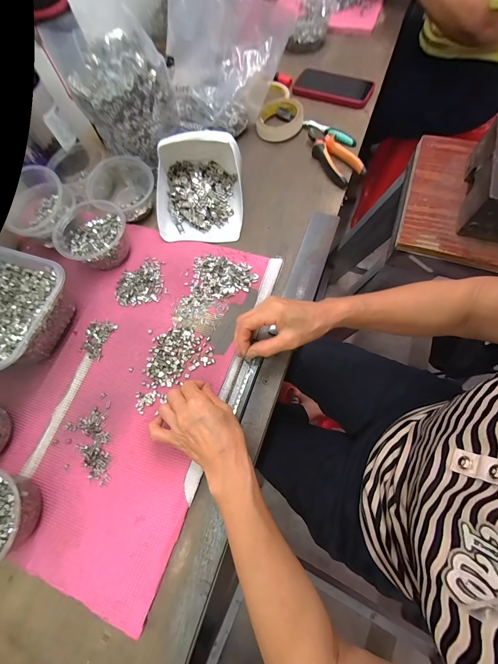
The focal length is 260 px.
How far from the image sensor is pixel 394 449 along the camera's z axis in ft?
1.300

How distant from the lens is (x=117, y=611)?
11.09 inches

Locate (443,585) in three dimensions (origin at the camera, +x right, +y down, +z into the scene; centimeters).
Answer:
(15.1, 19.7, 19.8)

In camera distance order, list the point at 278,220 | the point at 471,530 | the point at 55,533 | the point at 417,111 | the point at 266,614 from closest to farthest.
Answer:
the point at 471,530 → the point at 266,614 → the point at 55,533 → the point at 278,220 → the point at 417,111

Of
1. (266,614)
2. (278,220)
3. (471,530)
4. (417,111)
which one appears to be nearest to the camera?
(471,530)

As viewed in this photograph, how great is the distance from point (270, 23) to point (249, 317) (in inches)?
22.10

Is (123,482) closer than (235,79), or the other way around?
(123,482)

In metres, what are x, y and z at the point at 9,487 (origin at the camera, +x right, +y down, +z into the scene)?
(-0.285, 0.186, 0.297)

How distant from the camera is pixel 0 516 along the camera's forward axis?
0.929 feet

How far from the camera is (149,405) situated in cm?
37.3

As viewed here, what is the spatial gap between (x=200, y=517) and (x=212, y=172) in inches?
22.36

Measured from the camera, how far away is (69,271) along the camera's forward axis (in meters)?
0.469

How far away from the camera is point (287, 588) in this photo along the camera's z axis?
239 mm

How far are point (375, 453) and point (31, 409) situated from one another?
0.538 meters

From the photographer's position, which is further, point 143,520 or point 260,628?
point 143,520

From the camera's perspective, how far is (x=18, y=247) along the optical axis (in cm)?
49.9

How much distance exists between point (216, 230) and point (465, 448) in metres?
0.468

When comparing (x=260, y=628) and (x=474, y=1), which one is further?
(x=474, y=1)

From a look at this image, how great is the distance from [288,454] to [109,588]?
357mm

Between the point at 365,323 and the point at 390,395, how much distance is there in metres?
0.223

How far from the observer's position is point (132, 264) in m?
0.468

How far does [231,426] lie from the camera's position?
0.296 metres

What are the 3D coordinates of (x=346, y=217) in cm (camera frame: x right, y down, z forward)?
(47.4, -55.7, 134.4)
